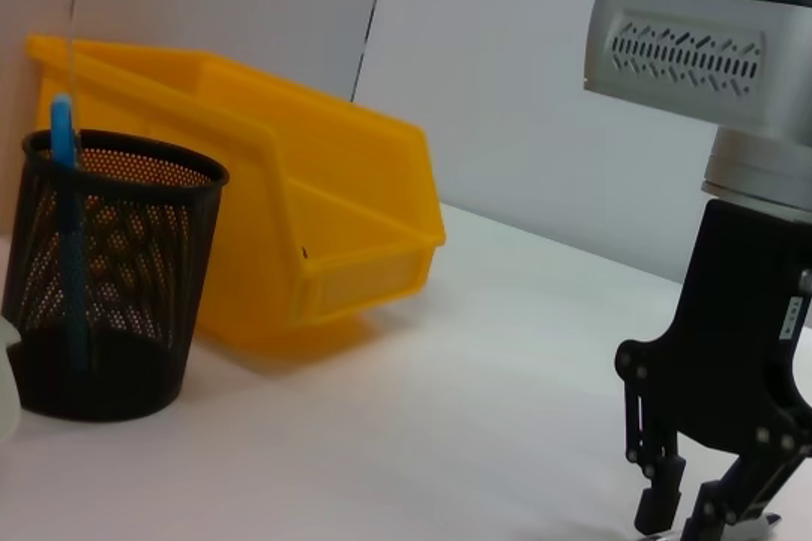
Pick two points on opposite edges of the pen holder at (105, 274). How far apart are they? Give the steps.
Physical size ≈ 12.9 cm
Edge pixels: (68, 420), (131, 135)
Size in pixels = √((131 − 68)² + (420 − 135)²) = 292 px
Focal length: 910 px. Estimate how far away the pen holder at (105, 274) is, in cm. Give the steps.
Distance = focal length × physical size ÷ size in pixels = 910 × 12.9 ÷ 292 = 40.2 cm
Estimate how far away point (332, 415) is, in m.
0.435
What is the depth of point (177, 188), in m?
0.365
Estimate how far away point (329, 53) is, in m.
0.840
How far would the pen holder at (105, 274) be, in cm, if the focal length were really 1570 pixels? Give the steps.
Distance = focal length × physical size ÷ size in pixels = 1570 × 12.9 ÷ 292 = 69.4 cm
